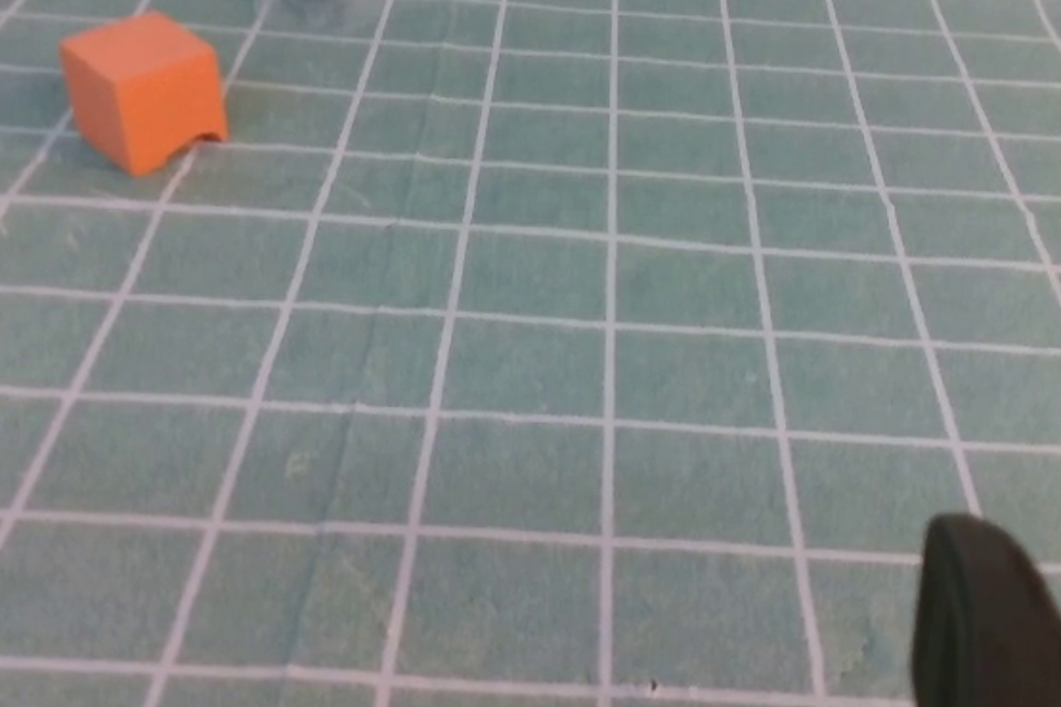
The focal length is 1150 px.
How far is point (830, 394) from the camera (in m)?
0.344
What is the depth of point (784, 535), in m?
0.304
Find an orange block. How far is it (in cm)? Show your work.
Location: (142, 77)
Endpoints: (73, 114), (218, 71)
Size in pixels = √((218 - 73)² + (114 - 71)²) = 151 px
True size ≈ 5.0 cm
Distance from the camera = focal length · true size / size in pixels = 1150 · 5.0 / 151 = 38.1 cm
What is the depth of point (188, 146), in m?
0.403
